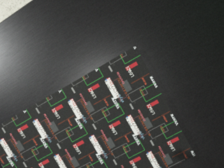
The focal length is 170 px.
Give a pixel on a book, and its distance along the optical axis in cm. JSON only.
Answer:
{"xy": [92, 137], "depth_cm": 22.0}

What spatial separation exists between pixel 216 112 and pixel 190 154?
0.066m

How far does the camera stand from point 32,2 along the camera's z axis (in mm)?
221

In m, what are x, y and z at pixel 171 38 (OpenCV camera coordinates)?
(0.076, -0.058, 0.228)

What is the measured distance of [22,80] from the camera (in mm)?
225

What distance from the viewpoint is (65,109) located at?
0.217 meters

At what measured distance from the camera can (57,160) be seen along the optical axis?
0.220 metres

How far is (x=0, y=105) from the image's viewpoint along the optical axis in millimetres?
226

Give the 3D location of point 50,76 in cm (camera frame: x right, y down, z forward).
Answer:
(-8.5, -1.0, 22.6)

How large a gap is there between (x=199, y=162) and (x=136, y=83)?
142 millimetres

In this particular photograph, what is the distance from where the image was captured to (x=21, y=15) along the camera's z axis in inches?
8.72

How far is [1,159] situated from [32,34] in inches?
6.97

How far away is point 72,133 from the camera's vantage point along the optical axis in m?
0.219

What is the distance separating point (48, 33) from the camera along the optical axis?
223mm
